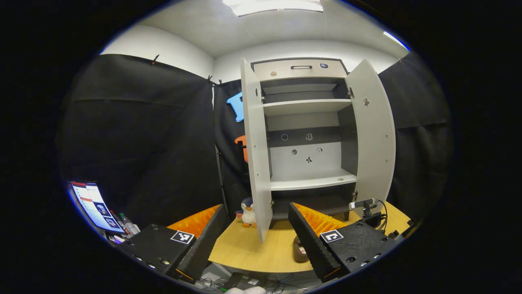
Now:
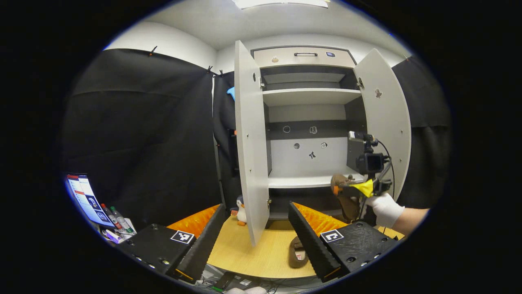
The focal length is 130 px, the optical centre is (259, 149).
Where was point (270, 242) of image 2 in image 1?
[275, 240]
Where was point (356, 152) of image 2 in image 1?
[349, 155]
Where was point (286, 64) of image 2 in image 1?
[283, 77]
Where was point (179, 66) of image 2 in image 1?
[181, 76]
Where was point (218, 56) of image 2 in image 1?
[216, 65]
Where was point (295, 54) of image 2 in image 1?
[292, 68]
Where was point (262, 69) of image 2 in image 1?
[261, 82]
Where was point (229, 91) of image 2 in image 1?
[228, 101]
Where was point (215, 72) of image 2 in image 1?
[214, 82]
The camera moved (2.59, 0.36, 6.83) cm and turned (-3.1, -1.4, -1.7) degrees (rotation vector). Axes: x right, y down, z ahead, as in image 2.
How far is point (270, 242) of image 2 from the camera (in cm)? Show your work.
In image 1: (275, 240)
Lens distortion: too large to triangulate
Depth ≈ 47.5 cm
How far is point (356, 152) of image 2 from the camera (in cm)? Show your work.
In image 1: (349, 155)
Lens distortion: too large to triangulate
Depth ≈ 57.5 cm
